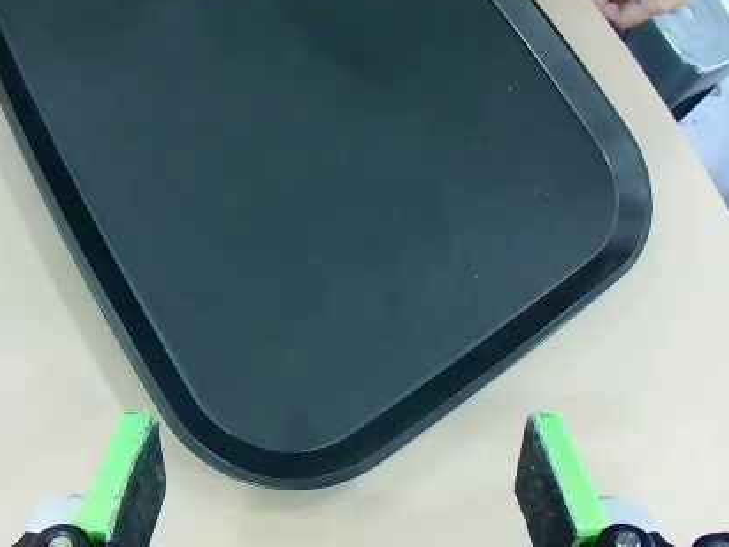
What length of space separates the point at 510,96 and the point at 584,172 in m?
0.06

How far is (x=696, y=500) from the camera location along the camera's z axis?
0.29m

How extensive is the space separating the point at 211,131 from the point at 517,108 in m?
0.15

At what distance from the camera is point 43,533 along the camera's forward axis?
8.9 cm

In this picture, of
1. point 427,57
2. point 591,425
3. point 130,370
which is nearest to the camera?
point 130,370

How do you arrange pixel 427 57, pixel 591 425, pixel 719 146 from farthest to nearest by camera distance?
1. pixel 719 146
2. pixel 427 57
3. pixel 591 425

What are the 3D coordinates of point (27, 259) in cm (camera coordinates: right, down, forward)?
(-13.8, -0.5, 23.6)

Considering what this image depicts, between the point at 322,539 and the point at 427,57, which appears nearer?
the point at 322,539

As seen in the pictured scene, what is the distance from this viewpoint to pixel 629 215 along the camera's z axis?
1.017 ft

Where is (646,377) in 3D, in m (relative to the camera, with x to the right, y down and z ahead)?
(0.144, 0.054, 0.300)

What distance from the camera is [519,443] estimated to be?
0.27 m

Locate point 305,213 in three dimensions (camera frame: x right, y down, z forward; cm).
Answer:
(-2.5, -2.5, 26.8)

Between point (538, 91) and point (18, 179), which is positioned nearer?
point (18, 179)

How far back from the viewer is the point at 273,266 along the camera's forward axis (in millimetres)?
259

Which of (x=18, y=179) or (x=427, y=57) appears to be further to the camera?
(x=427, y=57)

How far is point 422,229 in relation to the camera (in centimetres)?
28.1

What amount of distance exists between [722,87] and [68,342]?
1.90 m

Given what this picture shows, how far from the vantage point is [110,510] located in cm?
10.1

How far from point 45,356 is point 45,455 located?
40 millimetres

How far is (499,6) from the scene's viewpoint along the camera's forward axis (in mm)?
327

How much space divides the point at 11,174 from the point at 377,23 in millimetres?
190

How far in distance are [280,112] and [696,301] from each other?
24.3 centimetres

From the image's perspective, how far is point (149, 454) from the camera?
0.12 meters
